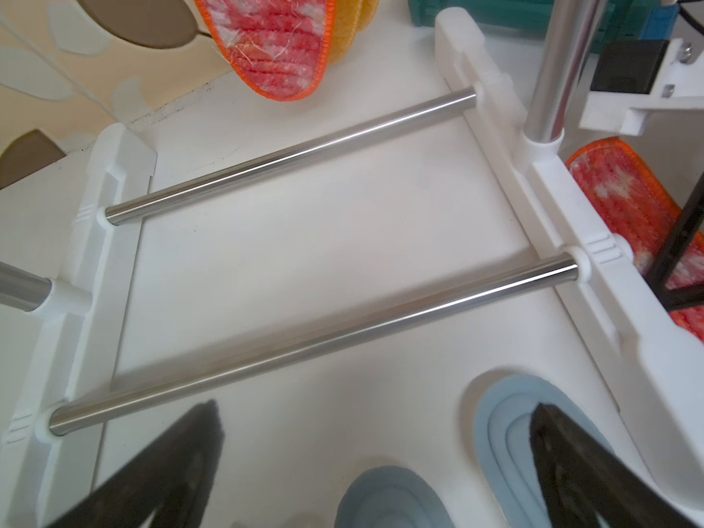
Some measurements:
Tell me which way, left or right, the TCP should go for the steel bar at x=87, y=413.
left
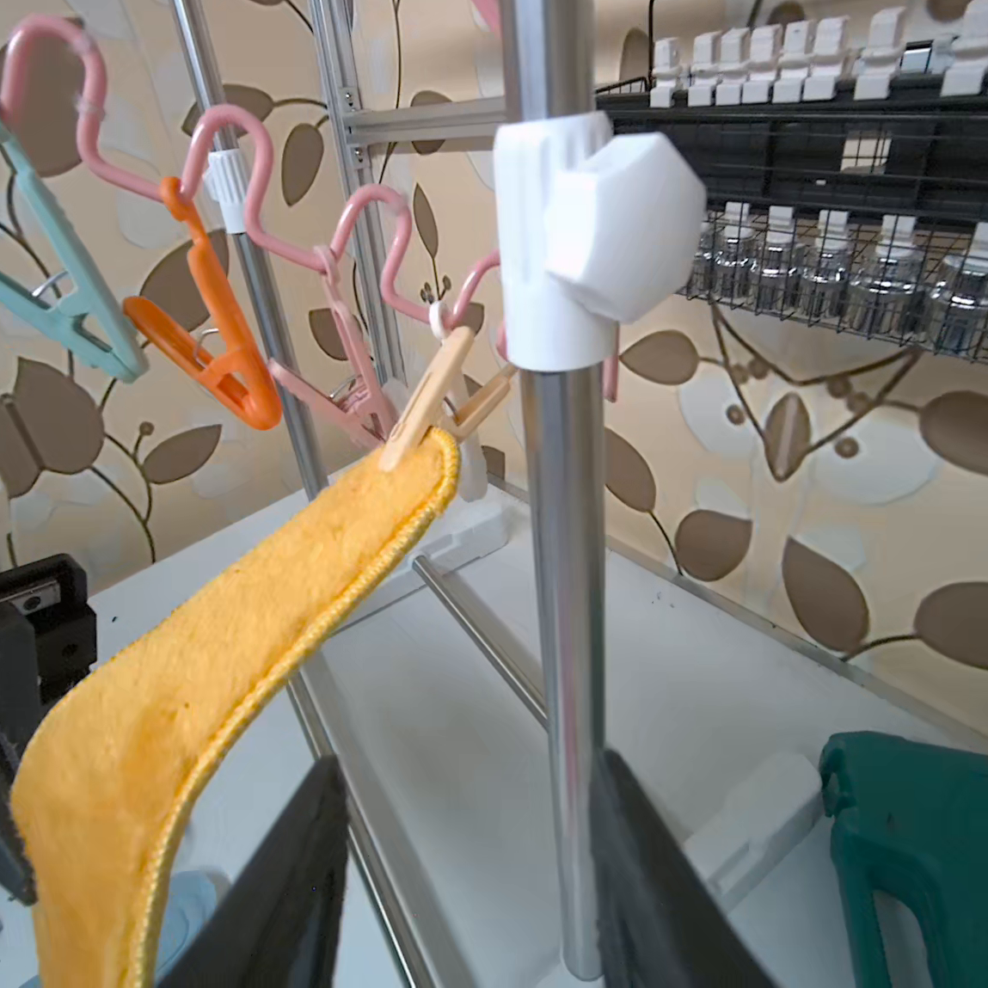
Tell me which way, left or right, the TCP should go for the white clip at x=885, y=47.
right
